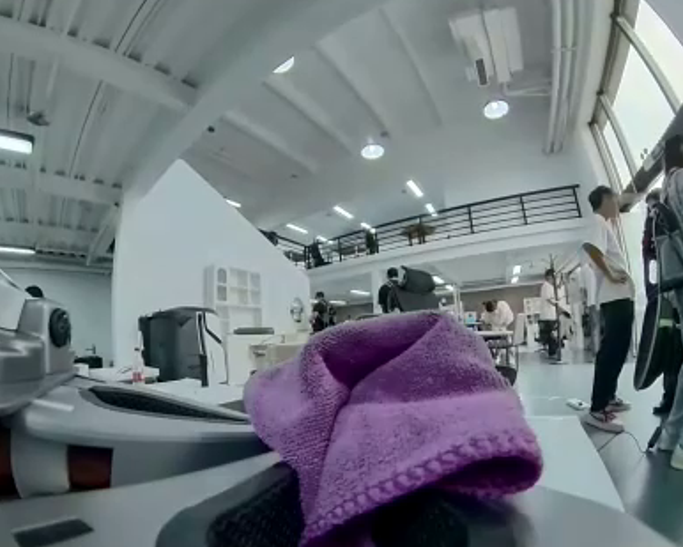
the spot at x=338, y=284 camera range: 7.6 meters.
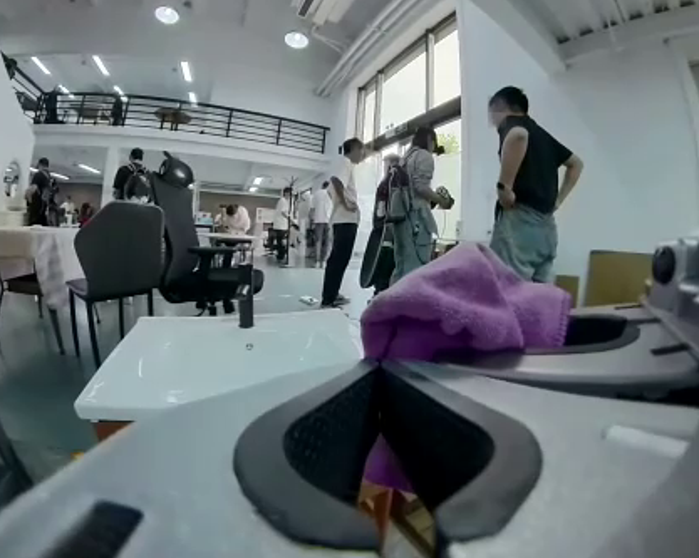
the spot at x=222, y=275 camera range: 1.3 meters.
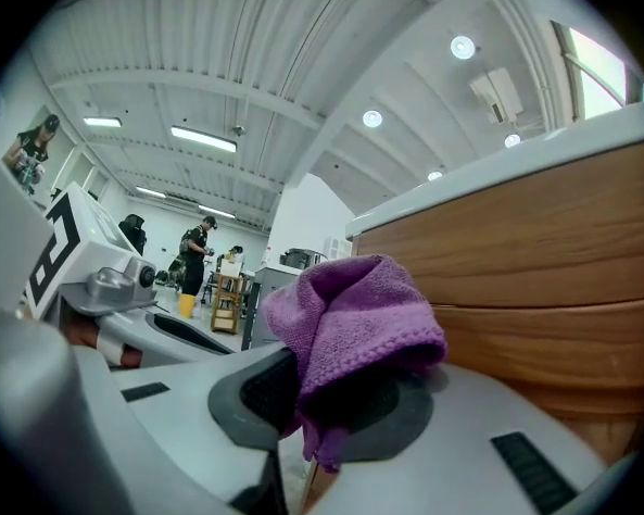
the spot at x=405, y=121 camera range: 3.9 meters.
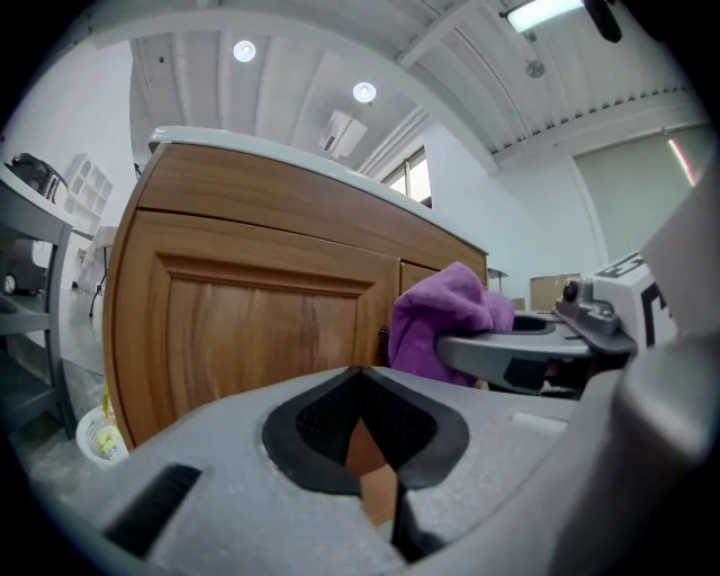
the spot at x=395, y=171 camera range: 4.7 meters.
